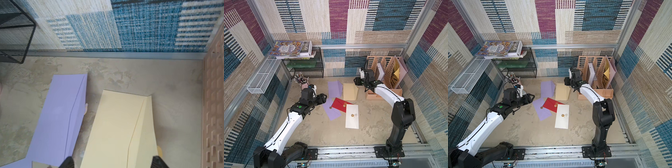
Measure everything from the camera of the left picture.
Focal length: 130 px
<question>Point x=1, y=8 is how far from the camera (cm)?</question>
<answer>About 37.4 centimetres.</answer>
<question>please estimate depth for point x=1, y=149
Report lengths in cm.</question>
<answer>About 34.9 centimetres.</answer>
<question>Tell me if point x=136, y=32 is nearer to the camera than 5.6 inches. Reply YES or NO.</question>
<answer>NO.</answer>
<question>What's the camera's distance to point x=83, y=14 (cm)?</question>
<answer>About 33.4 centimetres.</answer>
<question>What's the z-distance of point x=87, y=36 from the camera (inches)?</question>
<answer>About 15.4 inches.</answer>
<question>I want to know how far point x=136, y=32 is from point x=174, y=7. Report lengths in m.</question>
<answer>About 0.096 metres.</answer>
